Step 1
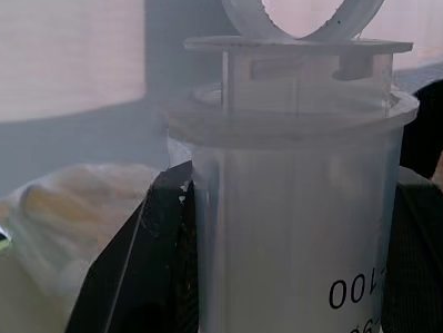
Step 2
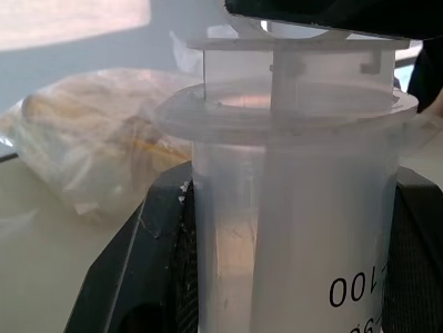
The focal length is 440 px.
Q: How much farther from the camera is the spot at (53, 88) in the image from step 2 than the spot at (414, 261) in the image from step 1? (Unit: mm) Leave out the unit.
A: 477
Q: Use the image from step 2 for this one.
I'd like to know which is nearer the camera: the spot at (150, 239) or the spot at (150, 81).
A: spot at (150, 239)
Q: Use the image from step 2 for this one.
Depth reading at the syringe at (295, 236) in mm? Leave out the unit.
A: 73
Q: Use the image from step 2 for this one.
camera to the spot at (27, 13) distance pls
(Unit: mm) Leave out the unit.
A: 710
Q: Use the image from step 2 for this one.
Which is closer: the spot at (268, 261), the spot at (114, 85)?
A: spot at (268, 261)
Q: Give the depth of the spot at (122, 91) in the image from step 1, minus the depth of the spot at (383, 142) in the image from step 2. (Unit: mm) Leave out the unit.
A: 814
